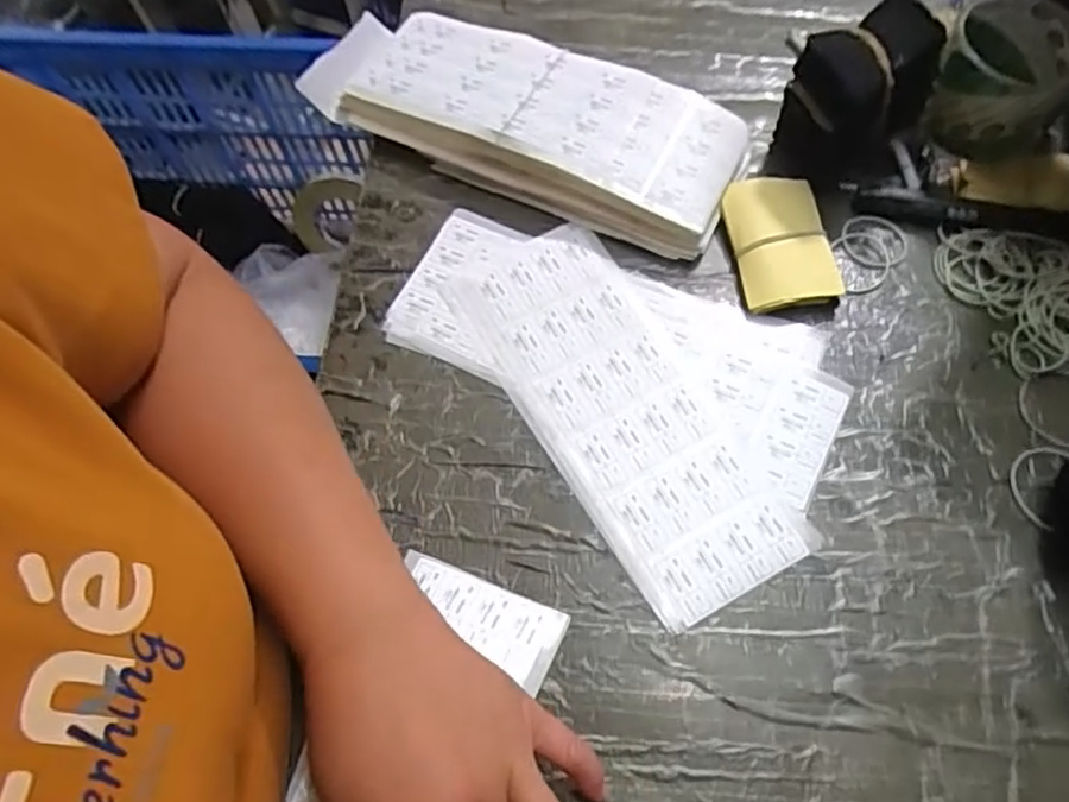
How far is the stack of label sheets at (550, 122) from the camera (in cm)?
51.1
